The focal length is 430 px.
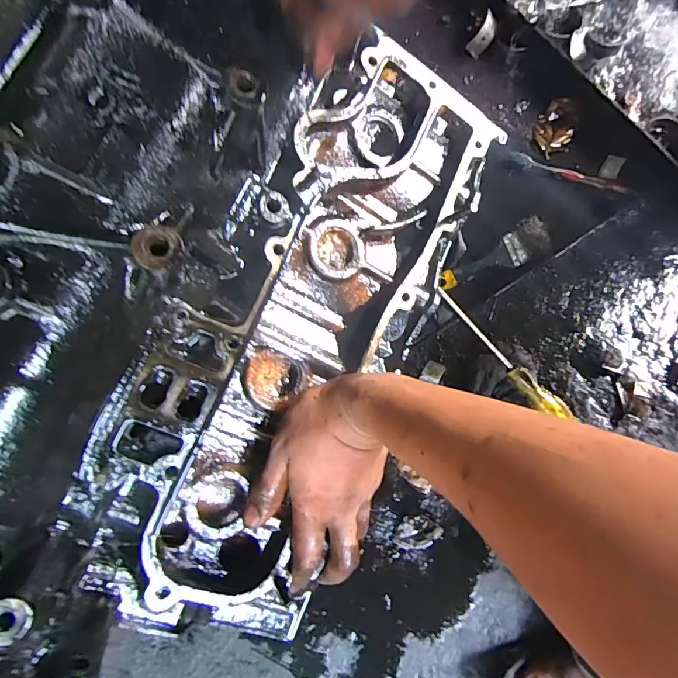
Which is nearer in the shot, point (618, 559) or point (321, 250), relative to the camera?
point (618, 559)

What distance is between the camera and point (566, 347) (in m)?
0.56

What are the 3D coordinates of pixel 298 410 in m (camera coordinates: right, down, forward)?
(-0.028, 0.049, 0.295)

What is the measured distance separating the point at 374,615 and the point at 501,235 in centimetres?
49.3

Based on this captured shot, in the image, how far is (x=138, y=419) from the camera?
26.7cm

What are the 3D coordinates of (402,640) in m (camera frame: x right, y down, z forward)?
(0.072, 0.343, 0.486)

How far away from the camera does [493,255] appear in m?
0.56

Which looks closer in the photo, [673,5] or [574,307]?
[574,307]

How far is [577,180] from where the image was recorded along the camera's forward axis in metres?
0.59

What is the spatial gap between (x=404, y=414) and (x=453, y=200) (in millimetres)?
233

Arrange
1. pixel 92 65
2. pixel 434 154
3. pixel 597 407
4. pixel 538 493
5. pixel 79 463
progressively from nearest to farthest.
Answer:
pixel 538 493, pixel 92 65, pixel 79 463, pixel 434 154, pixel 597 407

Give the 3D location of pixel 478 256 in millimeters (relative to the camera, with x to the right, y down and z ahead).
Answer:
(182, -107, 560)

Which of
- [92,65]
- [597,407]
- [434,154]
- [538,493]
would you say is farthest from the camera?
[597,407]

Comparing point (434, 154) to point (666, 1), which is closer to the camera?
point (434, 154)

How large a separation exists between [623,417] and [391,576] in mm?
343

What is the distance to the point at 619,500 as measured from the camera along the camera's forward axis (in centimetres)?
13.4

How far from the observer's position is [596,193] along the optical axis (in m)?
0.59

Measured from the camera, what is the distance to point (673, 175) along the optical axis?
1.860 ft

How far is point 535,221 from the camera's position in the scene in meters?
0.55

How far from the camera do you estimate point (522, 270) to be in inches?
22.22

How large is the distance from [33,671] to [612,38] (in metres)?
0.96

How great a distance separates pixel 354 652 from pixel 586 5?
3.203ft

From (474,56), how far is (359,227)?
48.0 cm
